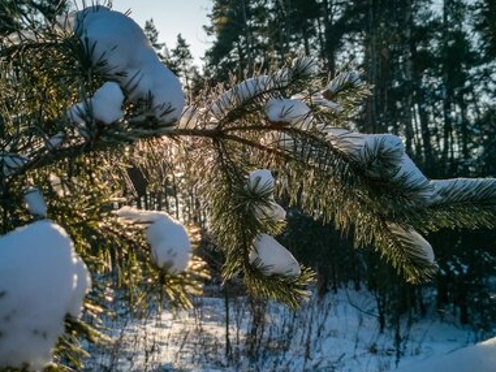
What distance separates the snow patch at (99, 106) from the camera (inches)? That's 22.8 inches.
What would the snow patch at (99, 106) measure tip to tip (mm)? Roughly 64 millimetres.
